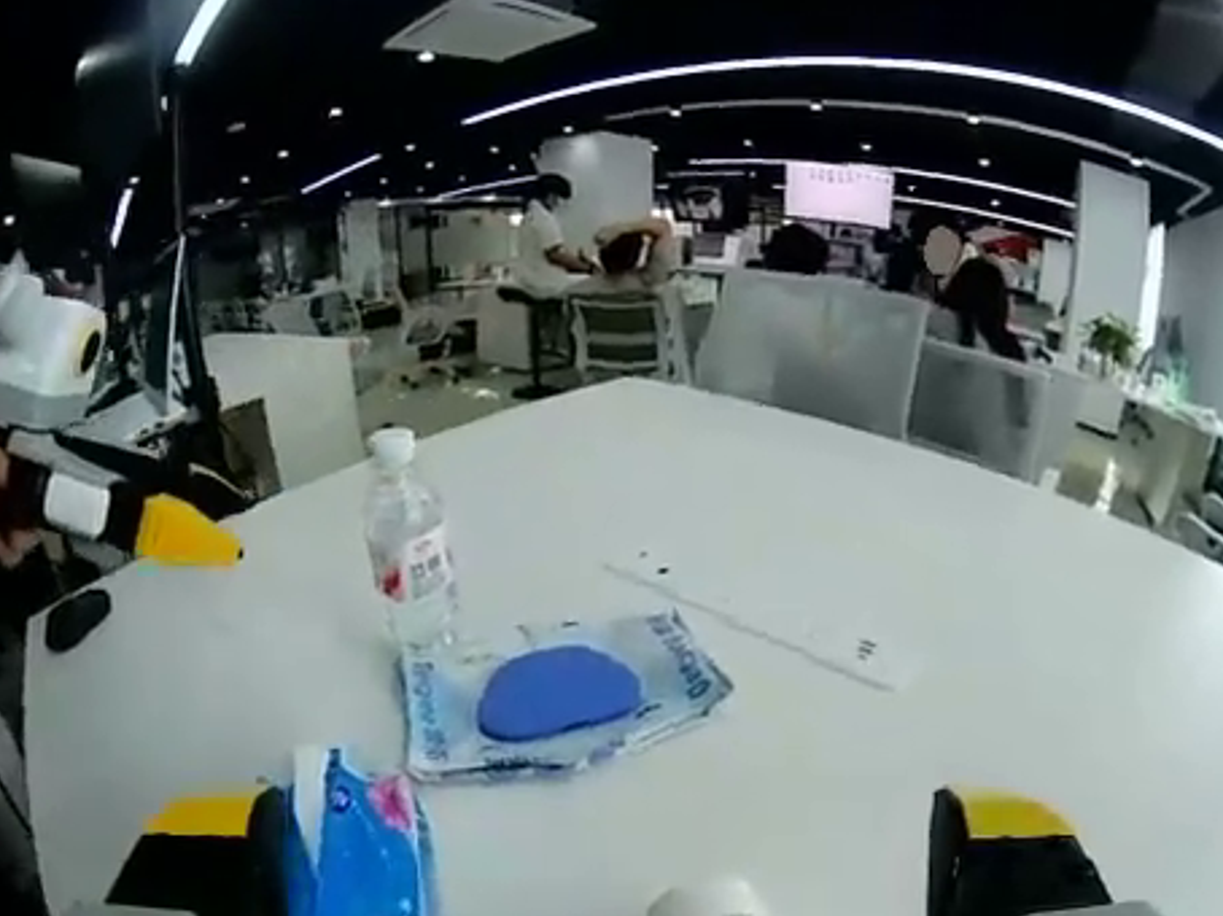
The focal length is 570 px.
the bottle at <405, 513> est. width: 5.3 cm
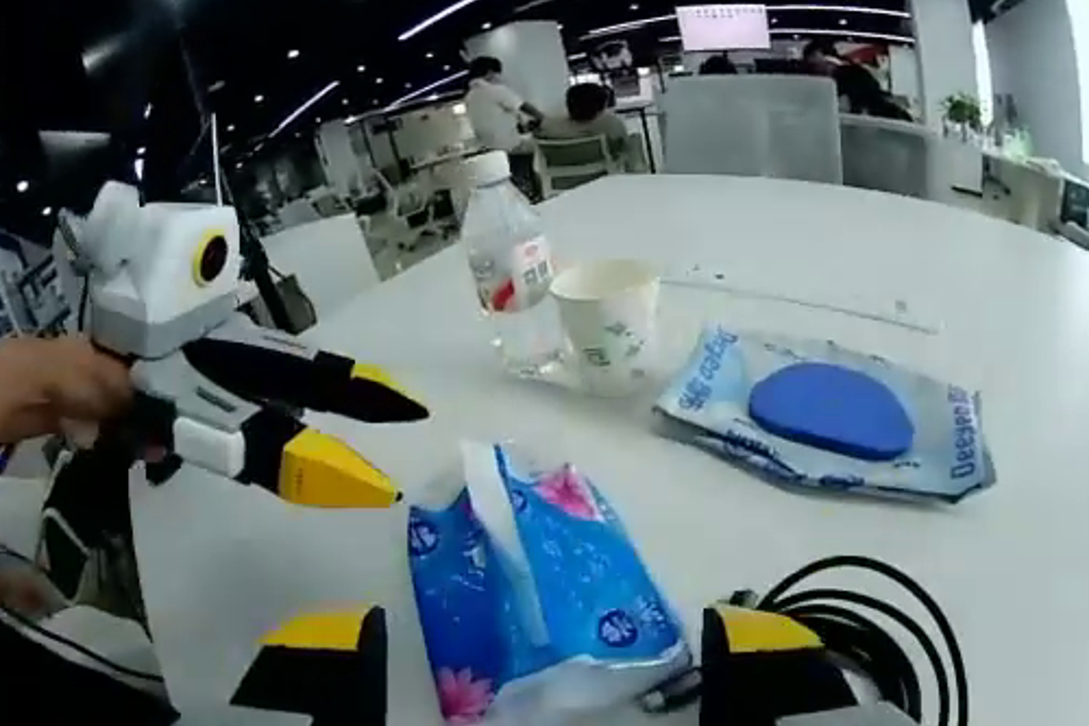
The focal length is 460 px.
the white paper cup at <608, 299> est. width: 6.1 cm
